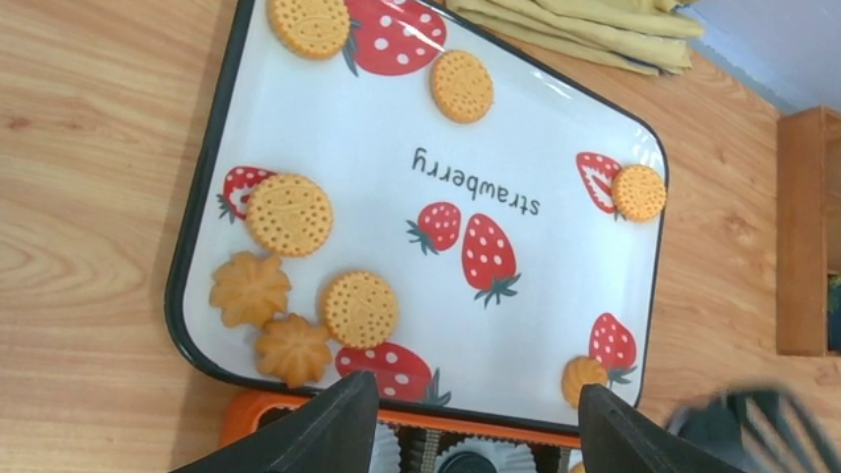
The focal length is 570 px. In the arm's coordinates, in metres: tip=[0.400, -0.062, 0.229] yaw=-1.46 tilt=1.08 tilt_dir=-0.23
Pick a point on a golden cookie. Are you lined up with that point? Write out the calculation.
Golden cookie: pixel (288, 205)
Going straight down, the gripper lands at: (286, 379)
Offset right in the picture ≈ -0.003 m
Offset up in the picture ≈ 0.099 m
Picture right, in the arm's axes = (cos(yaw), sin(yaw)) = (cos(-1.46), sin(-1.46)) = (0.111, -0.994)
Picture up, in the arm's axes = (-sin(yaw), cos(yaw)) = (0.994, 0.111)
Move = offset right × picture right + offset up × picture up = -0.003 × (0.111, -0.994) + 0.099 × (0.994, 0.111) = (0.098, 0.014) m
Target = tip + move = (0.400, -0.062) + (0.098, 0.014) = (0.498, -0.048) m
Length of the move = √(0.098² + 0.014²) = 0.099 m
Lined up (within 0.02 m)? 0.099 ≥ 0.02, so no
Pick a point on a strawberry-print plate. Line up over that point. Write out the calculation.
Strawberry-print plate: pixel (478, 217)
Going straight down, the gripper lands at: (286, 379)
Offset right in the picture ≈ 0.131 m
Offset up in the picture ≈ 0.116 m
Picture right, in the arm's axes = (cos(yaw), sin(yaw)) = (cos(-1.46), sin(-1.46)) = (0.111, -0.994)
Picture up, in the arm's axes = (-sin(yaw), cos(yaw)) = (0.994, 0.111)
Move = offset right × picture right + offset up × picture up = 0.131 × (0.111, -0.994) + 0.116 × (0.994, 0.111) = (0.130, -0.117) m
Target = tip + move = (0.400, -0.062) + (0.130, -0.117) = (0.530, -0.179) m
Length of the move = √(0.130² + (-0.117)²) = 0.175 m
Lined up to begin with (within 0.02 m)? 0.175 ≥ 0.02, so no
